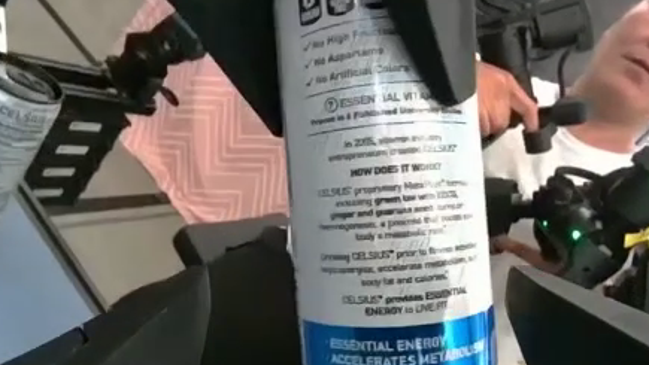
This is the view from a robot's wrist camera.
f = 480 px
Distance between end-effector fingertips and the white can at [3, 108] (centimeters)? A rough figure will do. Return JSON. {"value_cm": 31}
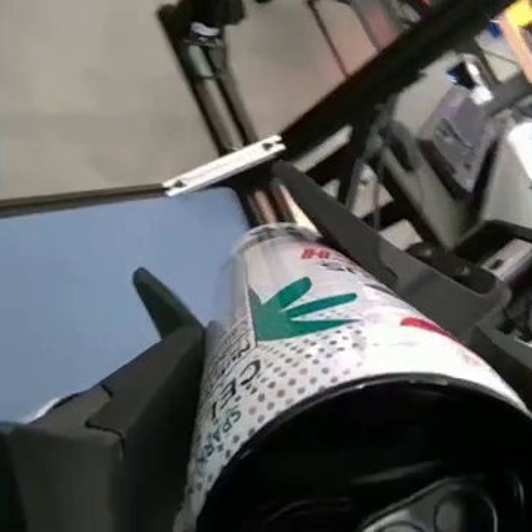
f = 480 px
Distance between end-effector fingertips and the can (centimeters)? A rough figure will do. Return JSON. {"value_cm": 3}
